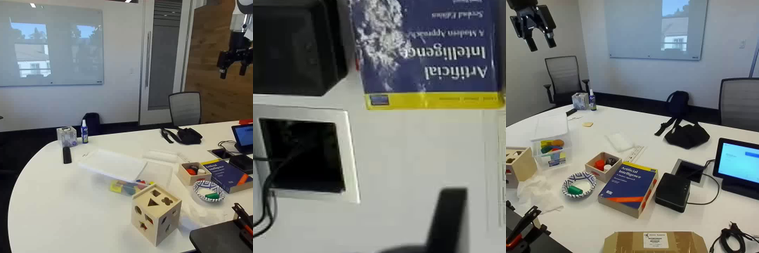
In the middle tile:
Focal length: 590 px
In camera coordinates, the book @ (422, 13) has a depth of 719 mm.
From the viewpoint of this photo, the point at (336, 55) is 802 mm away.
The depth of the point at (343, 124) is 885 mm.
